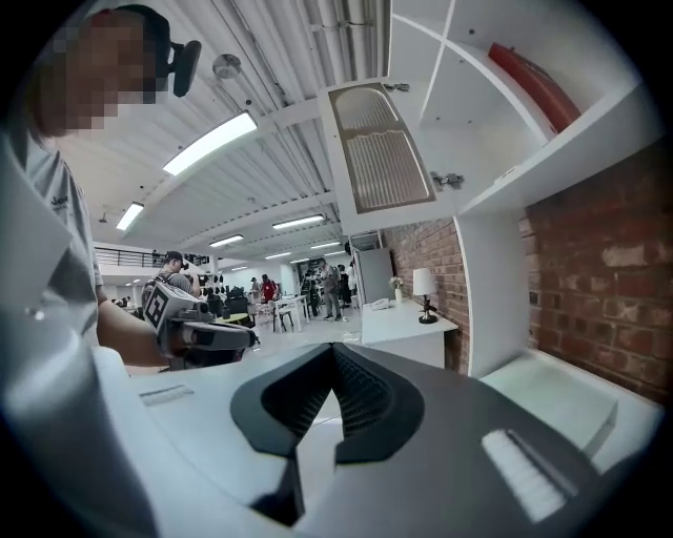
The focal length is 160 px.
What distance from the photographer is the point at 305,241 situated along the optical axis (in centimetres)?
434.5

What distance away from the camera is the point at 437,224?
0.947 meters

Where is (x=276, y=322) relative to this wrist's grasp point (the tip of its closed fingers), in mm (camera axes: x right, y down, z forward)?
(-1567, 1476, 3827)

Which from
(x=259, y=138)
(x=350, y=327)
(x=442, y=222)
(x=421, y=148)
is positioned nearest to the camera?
(x=421, y=148)

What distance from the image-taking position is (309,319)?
4.208 meters

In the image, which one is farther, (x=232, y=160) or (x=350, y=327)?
(x=350, y=327)

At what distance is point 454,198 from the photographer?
33.8cm

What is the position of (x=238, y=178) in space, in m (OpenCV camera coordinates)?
(-1.527, -1.364, 2.086)

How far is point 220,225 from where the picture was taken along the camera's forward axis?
3.500m

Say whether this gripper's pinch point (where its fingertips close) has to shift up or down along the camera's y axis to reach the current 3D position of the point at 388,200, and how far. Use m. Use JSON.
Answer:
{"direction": "up", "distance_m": 0.217}

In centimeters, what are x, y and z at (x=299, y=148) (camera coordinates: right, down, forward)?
(-48.3, -155.4, 181.8)

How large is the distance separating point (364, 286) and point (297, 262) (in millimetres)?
2529

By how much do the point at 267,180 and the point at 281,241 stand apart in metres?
2.168

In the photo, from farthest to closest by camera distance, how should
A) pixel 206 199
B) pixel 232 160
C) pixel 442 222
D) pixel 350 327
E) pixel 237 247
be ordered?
1. pixel 237 247
2. pixel 350 327
3. pixel 206 199
4. pixel 232 160
5. pixel 442 222

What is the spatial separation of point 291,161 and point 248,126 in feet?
3.550

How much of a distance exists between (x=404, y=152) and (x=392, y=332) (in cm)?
98.9

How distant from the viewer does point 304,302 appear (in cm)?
412.1

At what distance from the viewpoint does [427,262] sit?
4.035ft

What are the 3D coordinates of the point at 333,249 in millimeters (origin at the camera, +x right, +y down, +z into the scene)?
(-39, -411, 4278)

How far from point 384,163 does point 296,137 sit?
6.183 ft

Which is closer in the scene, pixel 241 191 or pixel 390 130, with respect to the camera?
pixel 390 130

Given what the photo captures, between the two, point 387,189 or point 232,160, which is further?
point 232,160

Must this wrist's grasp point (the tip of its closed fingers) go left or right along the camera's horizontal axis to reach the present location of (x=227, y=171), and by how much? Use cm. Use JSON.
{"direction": "left", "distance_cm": 158.1}

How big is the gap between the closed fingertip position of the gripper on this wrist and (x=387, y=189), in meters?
0.393

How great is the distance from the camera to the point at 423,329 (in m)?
0.905

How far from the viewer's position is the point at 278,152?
1812mm

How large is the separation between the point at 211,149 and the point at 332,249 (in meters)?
3.453
